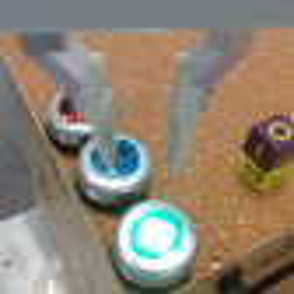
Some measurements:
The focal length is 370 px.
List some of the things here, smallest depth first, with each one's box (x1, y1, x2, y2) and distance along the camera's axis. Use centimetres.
1. purple letter cube: [245, 116, 294, 172]; 32.0 cm
2. yellow letter cube: [238, 154, 290, 192]; 35.6 cm

